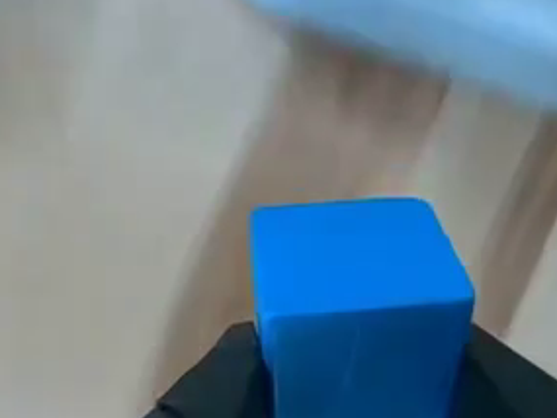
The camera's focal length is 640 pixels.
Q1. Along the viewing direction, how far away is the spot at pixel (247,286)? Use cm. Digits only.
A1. 16.5

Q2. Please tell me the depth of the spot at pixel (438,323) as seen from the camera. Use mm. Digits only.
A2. 87

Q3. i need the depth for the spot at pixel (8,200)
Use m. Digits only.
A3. 0.159

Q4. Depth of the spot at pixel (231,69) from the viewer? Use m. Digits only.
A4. 0.166

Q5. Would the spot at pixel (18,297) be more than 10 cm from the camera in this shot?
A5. Yes

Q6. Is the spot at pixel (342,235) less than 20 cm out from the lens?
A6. Yes

